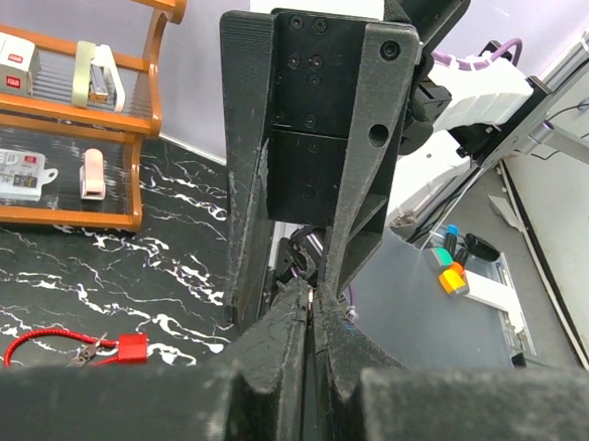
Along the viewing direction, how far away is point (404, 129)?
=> In camera coordinates, point (404, 129) has a depth of 306 mm.
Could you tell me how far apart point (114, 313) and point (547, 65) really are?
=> The straight-line distance between point (114, 313) and point (547, 65) is 741 mm.
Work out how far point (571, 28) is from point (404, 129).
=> Measured point to point, point (571, 28) and point (404, 129) are 540 mm apart.
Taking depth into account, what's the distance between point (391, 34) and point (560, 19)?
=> The distance separating point (391, 34) and point (560, 19) is roughly 640 mm.
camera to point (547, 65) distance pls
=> Point (547, 65) is at a depth of 688 mm.
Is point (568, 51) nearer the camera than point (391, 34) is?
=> no
